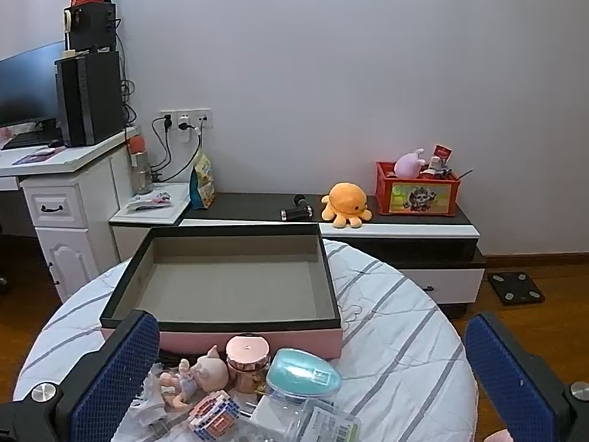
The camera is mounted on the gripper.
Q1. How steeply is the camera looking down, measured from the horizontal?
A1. 26 degrees

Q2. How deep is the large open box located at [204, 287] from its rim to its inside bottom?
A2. 4.9 cm

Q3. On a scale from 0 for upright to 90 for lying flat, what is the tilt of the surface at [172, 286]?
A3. 89 degrees

